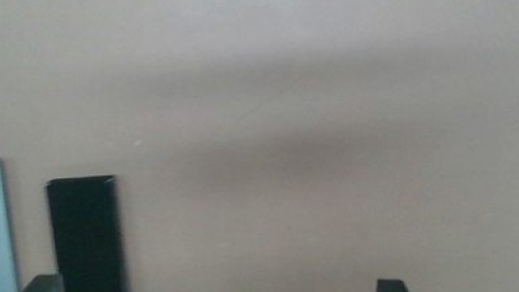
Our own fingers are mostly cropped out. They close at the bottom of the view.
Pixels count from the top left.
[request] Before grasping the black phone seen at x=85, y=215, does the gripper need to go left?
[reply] Yes.
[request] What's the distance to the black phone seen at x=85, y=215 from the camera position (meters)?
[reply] 0.539 meters.
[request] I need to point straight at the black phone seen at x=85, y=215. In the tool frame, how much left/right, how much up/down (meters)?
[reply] 0.165 meters to the left / 0.103 meters down.
